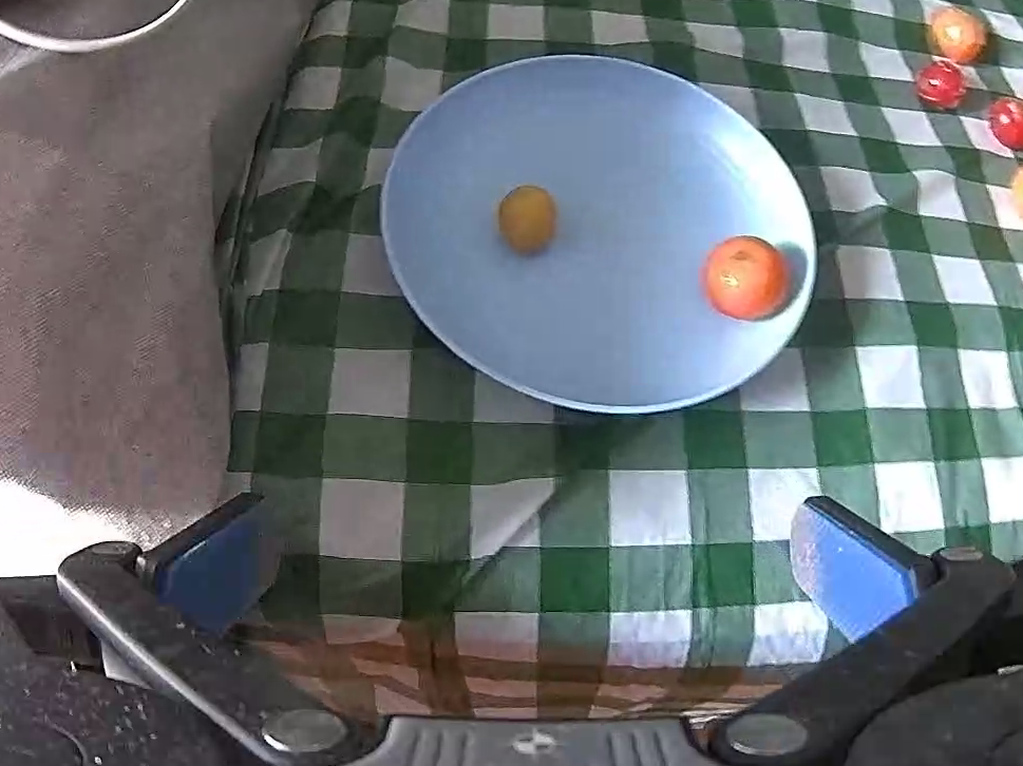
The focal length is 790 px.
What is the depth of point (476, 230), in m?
0.352
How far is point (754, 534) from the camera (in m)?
0.306
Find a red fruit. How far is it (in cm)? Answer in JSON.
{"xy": [1011, 115], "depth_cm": 41.9}
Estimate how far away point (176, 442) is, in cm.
24.3
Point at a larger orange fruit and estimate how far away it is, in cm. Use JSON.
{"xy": [747, 278], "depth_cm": 32.9}
